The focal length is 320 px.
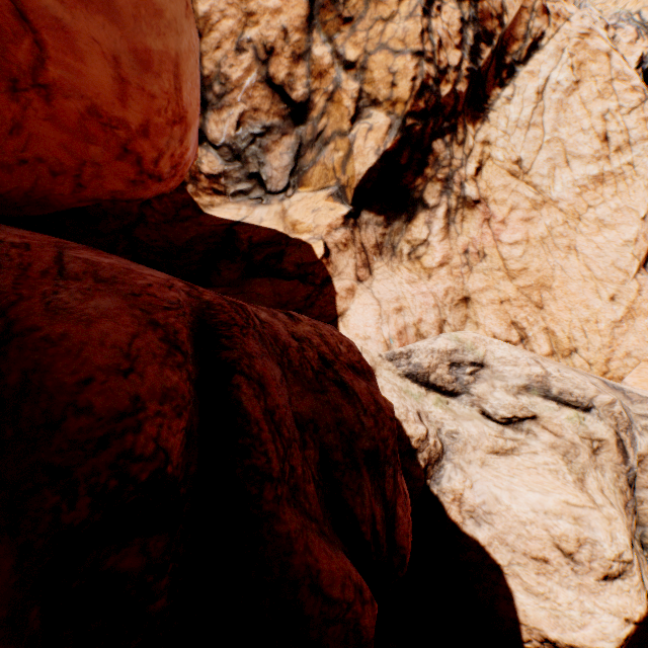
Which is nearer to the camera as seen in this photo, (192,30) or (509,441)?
(192,30)

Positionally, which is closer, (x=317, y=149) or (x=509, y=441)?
(x=509, y=441)

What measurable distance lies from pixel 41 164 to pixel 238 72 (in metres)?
12.7

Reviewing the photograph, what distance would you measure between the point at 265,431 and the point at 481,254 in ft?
42.1

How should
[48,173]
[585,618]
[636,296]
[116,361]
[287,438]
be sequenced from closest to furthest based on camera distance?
[116,361], [287,438], [48,173], [585,618], [636,296]

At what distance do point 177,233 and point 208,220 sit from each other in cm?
138

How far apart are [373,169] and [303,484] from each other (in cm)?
1222

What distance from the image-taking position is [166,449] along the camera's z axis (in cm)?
211

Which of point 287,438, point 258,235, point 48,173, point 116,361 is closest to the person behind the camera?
point 116,361

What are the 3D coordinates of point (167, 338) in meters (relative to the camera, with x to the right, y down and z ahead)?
(-1.34, 0.13, 2.77)

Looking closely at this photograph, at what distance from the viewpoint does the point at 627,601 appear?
589 cm

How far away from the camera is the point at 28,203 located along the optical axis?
15.6ft

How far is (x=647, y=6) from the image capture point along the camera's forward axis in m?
17.8

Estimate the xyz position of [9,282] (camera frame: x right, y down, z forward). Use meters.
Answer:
(-2.43, -0.32, 2.51)

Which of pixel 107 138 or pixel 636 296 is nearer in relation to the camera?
pixel 107 138

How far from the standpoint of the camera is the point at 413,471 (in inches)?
283

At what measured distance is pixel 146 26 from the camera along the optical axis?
159 inches

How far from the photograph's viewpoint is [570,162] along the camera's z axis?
1478cm

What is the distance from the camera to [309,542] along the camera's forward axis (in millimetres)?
2797

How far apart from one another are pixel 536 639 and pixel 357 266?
1057cm

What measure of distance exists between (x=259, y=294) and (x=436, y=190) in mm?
9089

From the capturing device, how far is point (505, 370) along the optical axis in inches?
324

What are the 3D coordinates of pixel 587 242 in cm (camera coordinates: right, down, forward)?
(1128, -348, 1385)
